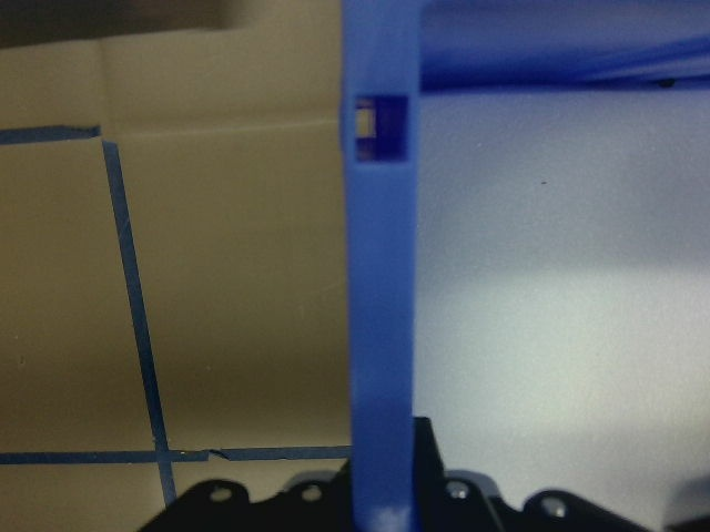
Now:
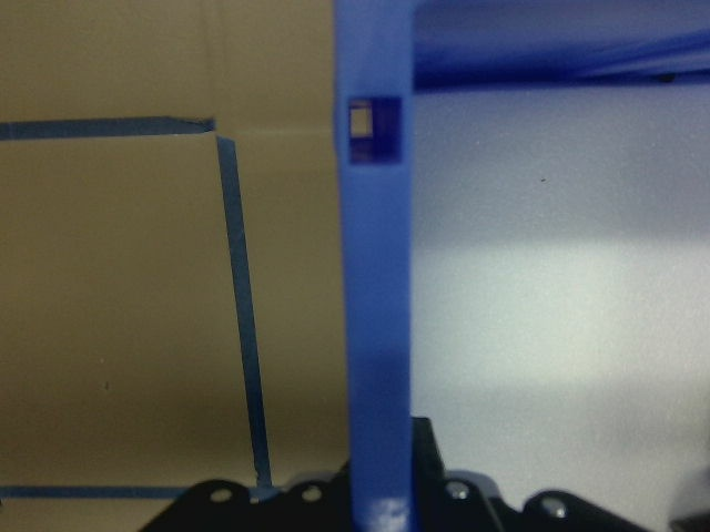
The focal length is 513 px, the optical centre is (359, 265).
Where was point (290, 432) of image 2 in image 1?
[180, 400]
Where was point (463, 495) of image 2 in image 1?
on the gripper
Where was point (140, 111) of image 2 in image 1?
[40, 121]
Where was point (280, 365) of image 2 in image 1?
[167, 338]
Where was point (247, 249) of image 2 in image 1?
[133, 235]
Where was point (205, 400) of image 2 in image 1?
[106, 372]
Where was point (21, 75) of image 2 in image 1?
out of view
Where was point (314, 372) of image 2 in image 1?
[197, 344]
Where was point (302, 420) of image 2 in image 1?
[190, 388]
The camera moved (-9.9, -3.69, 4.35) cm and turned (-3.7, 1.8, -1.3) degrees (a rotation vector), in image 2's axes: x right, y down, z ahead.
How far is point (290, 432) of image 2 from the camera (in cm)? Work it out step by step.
In image 1: (180, 400)
Lens distortion: small
With the camera's turn undone = (180, 400) rotated by (3.7, -1.8, 1.3) degrees = (162, 362)
Disparity in x = 162 - 290 = -128 px
Pixels from centre = 162 - 359 = -197 px
Depth = (focal length · move right - pixels from centre · move ahead) / disparity = (513 · (-9.9) - (-197) · 4.35) / (-128) = (-5078.7 - (-856.95)) / (-128) = -4221.75 / (-128) = 33.0 cm
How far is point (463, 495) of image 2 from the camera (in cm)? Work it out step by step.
In image 1: it moves with the camera, so can't triangulate
Estimated depth ≈ 11.1 cm
